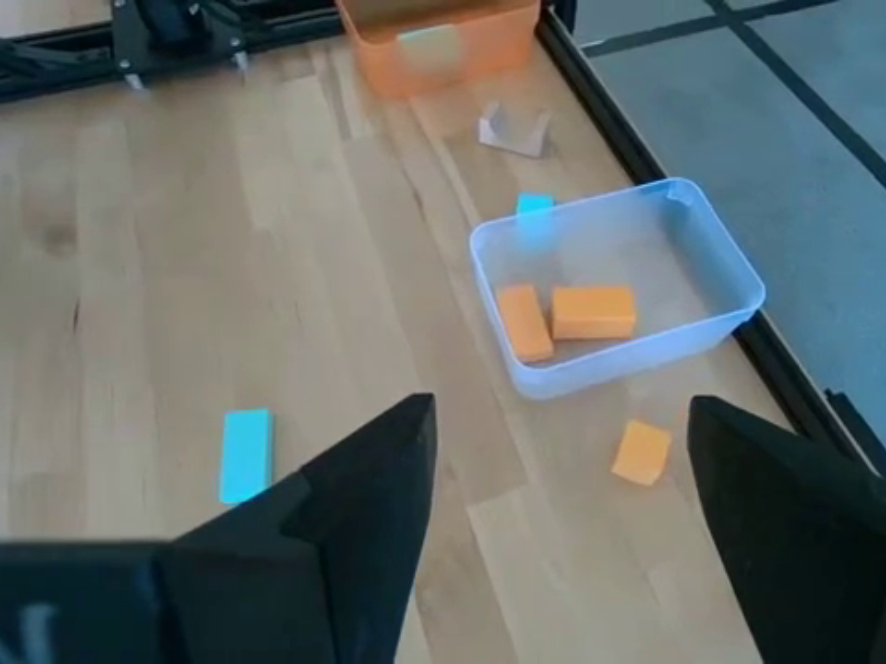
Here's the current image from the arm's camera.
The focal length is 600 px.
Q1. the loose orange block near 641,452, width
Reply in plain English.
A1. Close to 3.2 centimeters.

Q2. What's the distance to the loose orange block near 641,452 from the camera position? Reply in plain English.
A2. About 39.9 centimeters.

